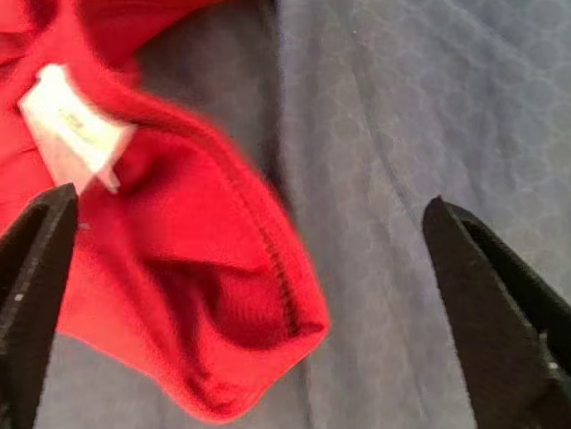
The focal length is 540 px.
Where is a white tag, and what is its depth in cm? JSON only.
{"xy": [80, 138], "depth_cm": 14.1}
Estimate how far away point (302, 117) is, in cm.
15.1
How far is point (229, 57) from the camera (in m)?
0.16
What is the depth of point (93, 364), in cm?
18.9
